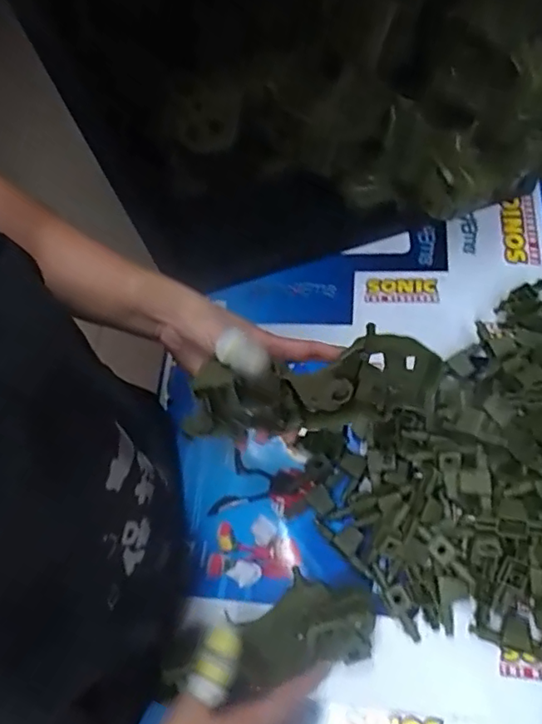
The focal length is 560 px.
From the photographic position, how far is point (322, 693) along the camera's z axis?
456 millimetres

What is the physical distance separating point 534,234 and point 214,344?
418 millimetres

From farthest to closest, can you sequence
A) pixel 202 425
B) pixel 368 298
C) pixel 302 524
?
pixel 368 298 > pixel 302 524 > pixel 202 425

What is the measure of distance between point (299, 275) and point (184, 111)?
0.21 m

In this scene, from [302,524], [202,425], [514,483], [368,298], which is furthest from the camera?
[368,298]

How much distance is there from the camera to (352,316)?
0.61 metres

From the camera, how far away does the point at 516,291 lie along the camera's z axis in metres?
0.58

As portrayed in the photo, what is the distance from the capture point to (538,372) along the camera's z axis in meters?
0.51

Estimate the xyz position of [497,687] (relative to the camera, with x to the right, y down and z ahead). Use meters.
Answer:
(0.180, 0.259, 0.447)

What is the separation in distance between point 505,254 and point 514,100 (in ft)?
0.60

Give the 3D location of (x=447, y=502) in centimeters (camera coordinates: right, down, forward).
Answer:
(15.7, 12.4, 49.9)

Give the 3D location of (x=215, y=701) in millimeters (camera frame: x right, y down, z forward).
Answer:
(-37, 228, 377)

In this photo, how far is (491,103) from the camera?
0.50m

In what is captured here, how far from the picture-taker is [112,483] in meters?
0.31

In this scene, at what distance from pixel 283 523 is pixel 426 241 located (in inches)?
13.86

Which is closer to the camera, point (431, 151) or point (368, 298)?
point (431, 151)

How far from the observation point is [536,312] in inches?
21.62

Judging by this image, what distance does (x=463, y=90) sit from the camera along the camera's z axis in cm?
55.8

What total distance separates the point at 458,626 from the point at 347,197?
438 mm

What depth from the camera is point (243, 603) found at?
0.50 m

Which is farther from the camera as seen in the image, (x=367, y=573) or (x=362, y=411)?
(x=367, y=573)

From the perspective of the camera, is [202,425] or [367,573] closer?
[202,425]

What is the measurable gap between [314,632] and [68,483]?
9.99 inches
